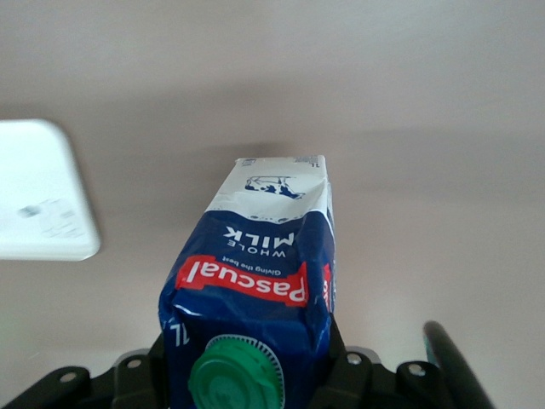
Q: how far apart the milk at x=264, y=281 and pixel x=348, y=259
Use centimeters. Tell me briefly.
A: 37.7 cm or so.
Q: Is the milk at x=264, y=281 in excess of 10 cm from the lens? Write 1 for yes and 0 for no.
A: 1
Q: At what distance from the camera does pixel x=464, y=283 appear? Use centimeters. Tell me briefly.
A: 47.7 cm or so.
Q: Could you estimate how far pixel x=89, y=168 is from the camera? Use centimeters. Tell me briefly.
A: Somewhere near 46.9 cm.
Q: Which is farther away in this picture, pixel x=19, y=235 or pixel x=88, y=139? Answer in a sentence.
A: It's pixel x=19, y=235.
